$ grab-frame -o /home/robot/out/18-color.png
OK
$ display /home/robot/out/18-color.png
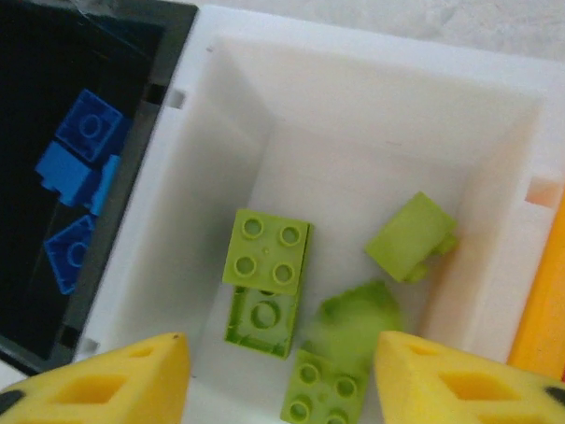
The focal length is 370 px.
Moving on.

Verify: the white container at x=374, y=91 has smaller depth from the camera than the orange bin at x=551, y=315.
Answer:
no
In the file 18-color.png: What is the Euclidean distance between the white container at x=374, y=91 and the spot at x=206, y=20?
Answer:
Approximately 6.3cm.
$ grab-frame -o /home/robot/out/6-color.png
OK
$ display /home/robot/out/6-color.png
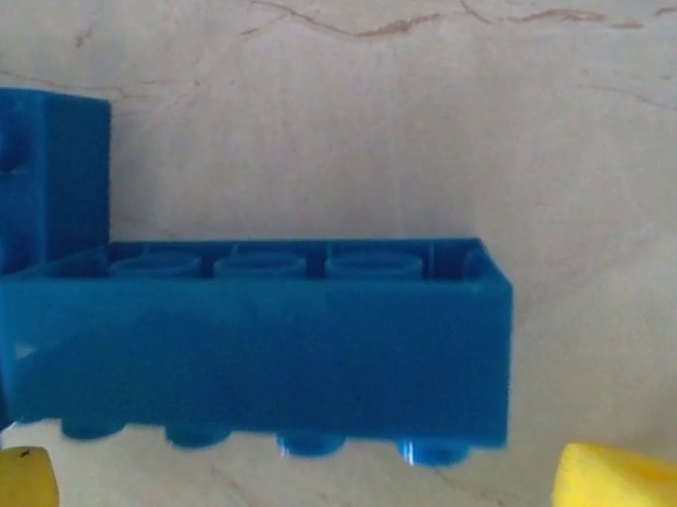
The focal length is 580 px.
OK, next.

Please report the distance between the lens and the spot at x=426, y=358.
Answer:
I'd estimate 6.6cm.
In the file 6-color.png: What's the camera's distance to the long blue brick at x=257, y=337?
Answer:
It's roughly 6.7cm from the lens.
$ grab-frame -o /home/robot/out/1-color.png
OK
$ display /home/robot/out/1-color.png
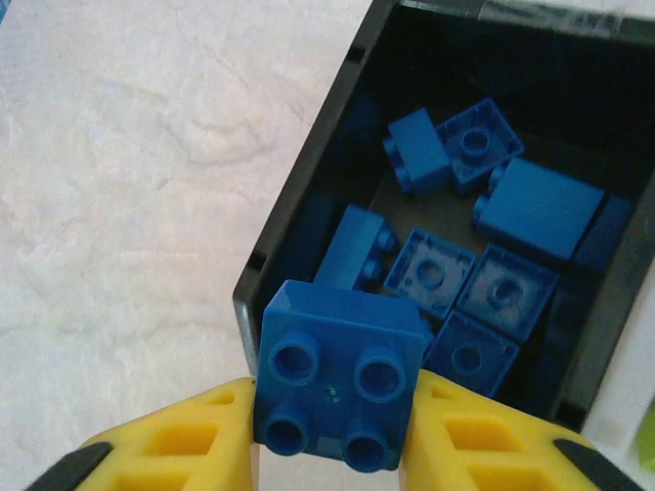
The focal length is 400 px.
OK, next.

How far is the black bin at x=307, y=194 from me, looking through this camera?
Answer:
It's 15.9cm away.
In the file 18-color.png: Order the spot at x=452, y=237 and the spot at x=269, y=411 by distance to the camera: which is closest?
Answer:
The spot at x=452, y=237 is closer to the camera.
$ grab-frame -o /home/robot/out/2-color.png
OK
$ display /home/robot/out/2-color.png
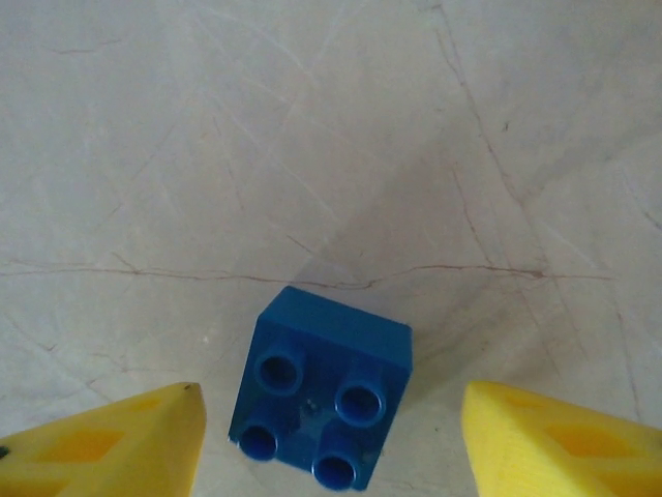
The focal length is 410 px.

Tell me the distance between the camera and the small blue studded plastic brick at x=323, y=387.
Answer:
The depth is 8.2cm.
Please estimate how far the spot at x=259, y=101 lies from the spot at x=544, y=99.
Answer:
Looks like 5.8cm.
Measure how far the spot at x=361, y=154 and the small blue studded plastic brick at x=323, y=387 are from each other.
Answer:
Just about 4.9cm.
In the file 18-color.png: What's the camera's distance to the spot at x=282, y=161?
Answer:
The camera is 19.0cm from the spot at x=282, y=161.
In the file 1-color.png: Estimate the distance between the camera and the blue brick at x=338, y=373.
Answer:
7.9cm, roughly.
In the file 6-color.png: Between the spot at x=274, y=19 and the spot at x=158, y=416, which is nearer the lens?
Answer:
The spot at x=158, y=416.
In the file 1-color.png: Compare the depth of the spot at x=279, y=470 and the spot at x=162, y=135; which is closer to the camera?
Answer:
The spot at x=279, y=470 is nearer the lens.
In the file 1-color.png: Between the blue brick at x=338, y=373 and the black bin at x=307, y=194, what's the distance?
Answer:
I get 9.2cm.
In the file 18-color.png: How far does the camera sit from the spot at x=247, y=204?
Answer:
Roughly 19.1cm from the viewpoint.
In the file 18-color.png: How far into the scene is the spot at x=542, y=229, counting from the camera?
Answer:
Approximately 9.4cm.
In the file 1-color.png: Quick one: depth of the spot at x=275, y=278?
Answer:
About 16.2cm from the camera.
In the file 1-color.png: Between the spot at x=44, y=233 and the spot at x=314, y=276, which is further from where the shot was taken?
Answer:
The spot at x=44, y=233 is further away.
